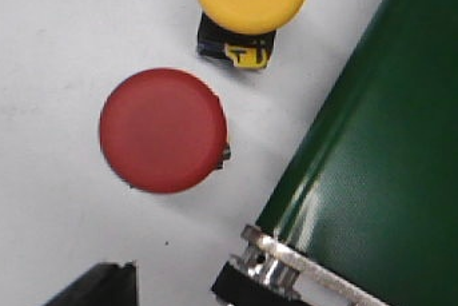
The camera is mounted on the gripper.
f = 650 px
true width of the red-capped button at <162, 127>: 3.8 cm
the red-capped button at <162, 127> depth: 20.1 cm
